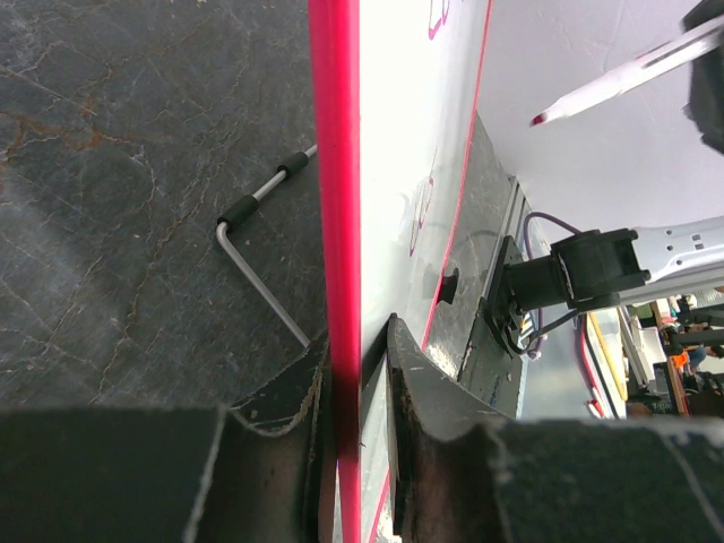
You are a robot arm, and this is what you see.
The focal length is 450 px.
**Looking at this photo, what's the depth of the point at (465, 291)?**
The distance between the lens and the point at (465, 291) is 47.8 centimetres.

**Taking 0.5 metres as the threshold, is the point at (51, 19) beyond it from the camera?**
No

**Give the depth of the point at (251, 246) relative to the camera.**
Seen from the camera, the point at (251, 246) lies at a depth of 24.7 centimetres.

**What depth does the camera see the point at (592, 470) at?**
The z-distance from the camera to the point at (592, 470) is 3.1 centimetres.

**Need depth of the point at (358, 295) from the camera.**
In camera coordinates, the point at (358, 295) has a depth of 8.8 centimetres.

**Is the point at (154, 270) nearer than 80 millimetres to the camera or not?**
No

